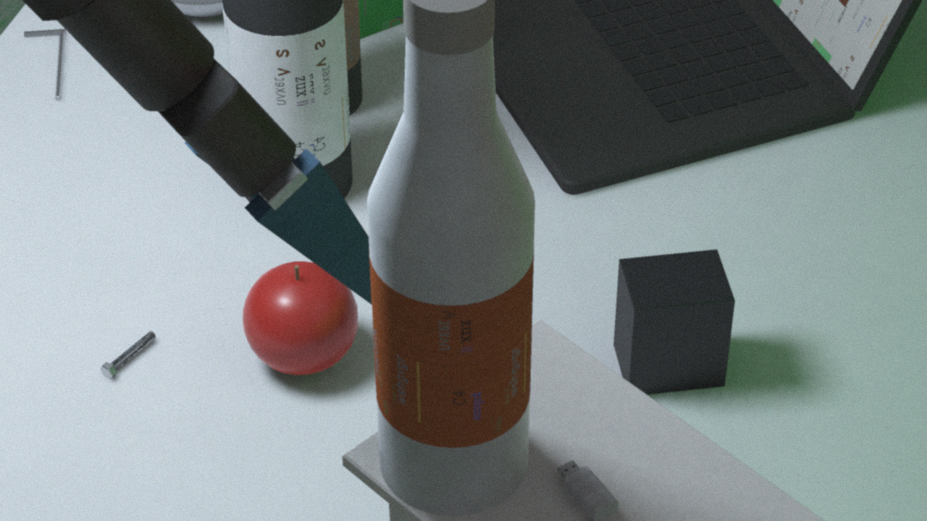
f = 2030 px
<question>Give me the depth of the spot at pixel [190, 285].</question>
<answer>4.3 feet</answer>
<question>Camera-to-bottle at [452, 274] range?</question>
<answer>2.3 feet</answer>
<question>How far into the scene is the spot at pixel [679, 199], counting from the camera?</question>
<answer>4.5 feet</answer>
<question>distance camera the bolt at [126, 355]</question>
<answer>4.1 feet</answer>
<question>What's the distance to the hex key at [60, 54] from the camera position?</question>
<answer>4.9 feet</answer>
